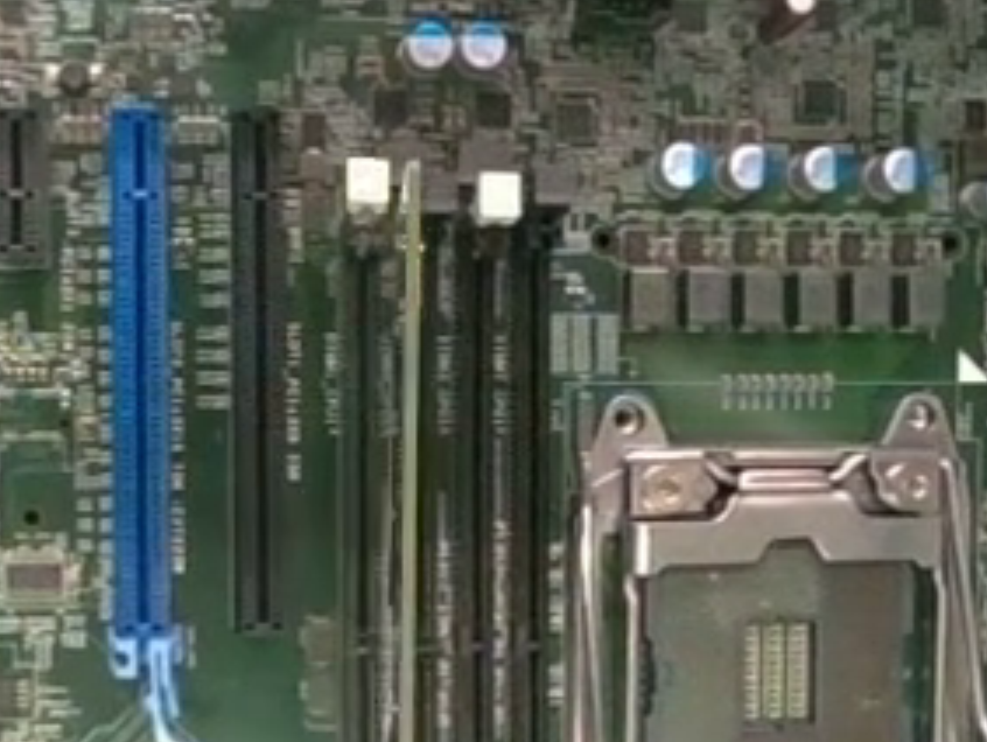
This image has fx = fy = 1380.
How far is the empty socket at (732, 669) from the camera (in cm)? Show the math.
Physical span ≈ 7.6 cm
Edges: (580, 677), (975, 658)
Span in pixels = √((975 − 580)² + (677 − 658)²) = 395 px
Distance from the camera = focal length × physical span ÷ span in pixels = 1380 × 7.6 ÷ 395 = 26.6 cm
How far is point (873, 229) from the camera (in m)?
0.256
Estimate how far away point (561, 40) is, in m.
0.249
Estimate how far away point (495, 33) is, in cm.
23.9
